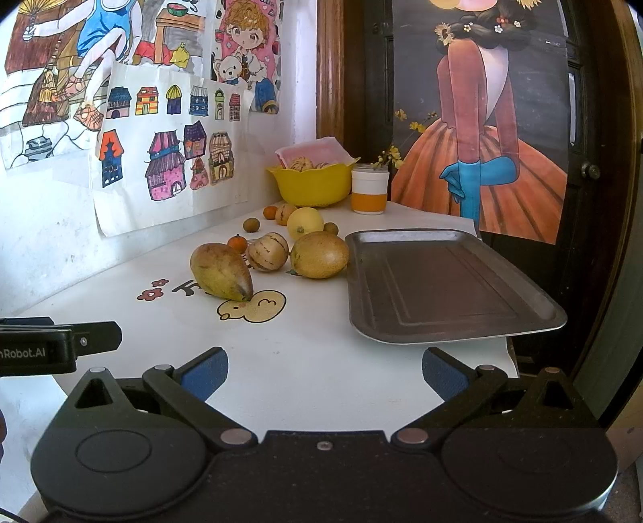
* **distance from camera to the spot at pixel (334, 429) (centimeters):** 15.6
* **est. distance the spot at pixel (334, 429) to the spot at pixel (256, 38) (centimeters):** 74.0
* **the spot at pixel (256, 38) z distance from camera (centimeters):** 50.9
